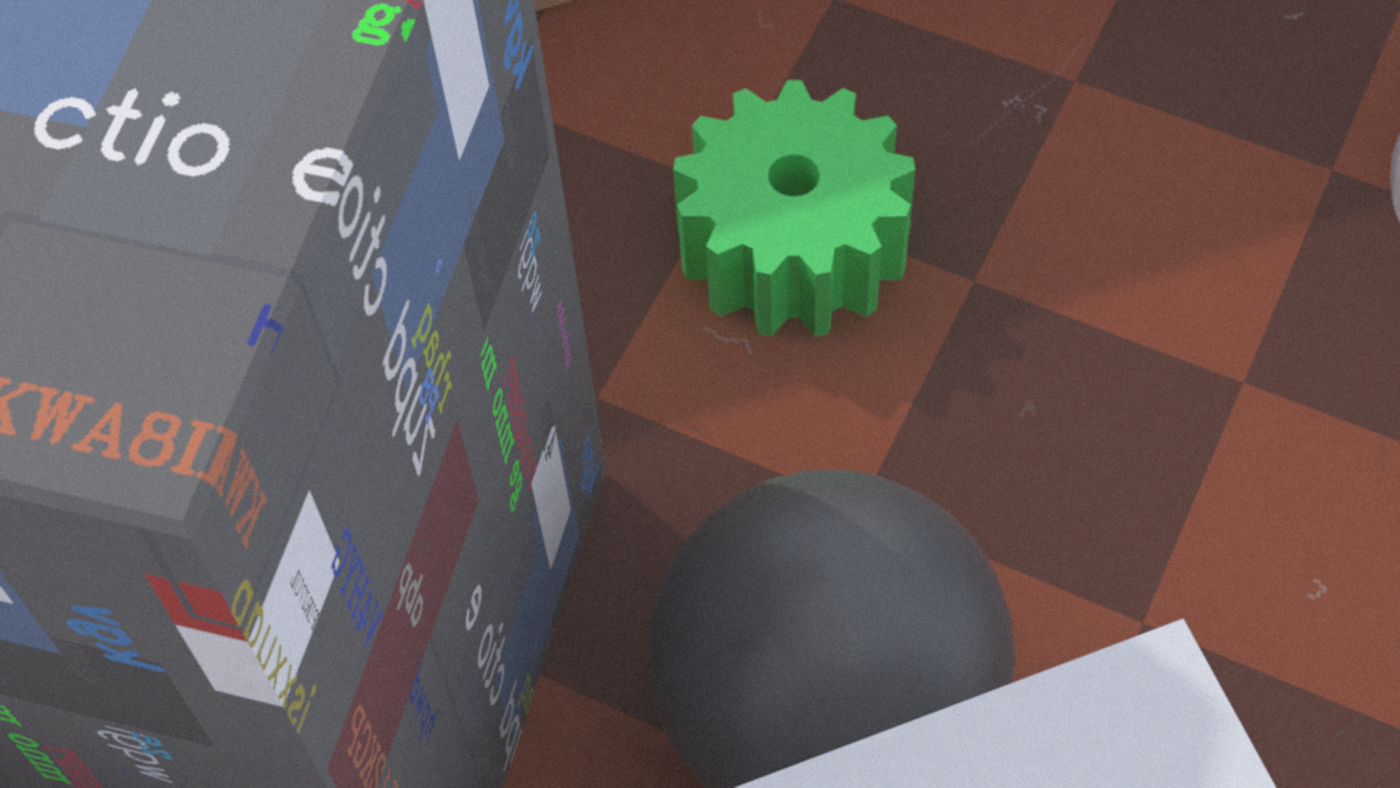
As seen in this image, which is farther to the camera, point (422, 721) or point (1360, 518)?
point (1360, 518)

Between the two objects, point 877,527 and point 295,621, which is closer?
point 295,621

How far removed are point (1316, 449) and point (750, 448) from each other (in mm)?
71

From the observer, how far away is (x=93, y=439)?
0.451 ft

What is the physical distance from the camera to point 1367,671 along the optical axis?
24.5 cm

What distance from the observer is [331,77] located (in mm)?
152

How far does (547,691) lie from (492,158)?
8.5 centimetres

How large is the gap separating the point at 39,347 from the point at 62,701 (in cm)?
4.3

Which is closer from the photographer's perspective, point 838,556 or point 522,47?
point 522,47

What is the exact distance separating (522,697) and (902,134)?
0.10 meters

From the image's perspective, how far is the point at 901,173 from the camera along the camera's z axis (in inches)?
10.48

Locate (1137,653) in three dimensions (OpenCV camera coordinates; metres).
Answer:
(0.039, 0.023, 0.185)

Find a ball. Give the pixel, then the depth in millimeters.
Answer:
(819, 623), 208 millimeters

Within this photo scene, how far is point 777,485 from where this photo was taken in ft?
0.73

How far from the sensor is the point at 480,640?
0.21 metres

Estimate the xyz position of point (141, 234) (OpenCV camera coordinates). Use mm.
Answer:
(-39, -11, 146)

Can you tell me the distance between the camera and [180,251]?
0.475 ft

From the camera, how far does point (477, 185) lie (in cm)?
18.1
